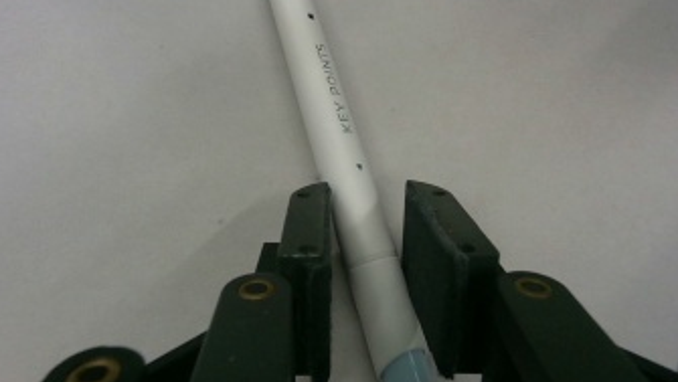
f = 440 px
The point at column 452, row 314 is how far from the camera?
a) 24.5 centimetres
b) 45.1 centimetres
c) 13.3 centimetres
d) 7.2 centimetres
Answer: d) 7.2 centimetres
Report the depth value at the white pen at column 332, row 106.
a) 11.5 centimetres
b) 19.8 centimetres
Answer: a) 11.5 centimetres
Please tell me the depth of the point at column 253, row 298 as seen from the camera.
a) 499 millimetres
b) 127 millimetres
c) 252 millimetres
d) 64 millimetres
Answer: d) 64 millimetres
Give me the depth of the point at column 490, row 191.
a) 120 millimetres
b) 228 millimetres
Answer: a) 120 millimetres
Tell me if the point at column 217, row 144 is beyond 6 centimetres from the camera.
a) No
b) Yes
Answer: b) Yes
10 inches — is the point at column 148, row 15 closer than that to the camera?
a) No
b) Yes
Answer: b) Yes
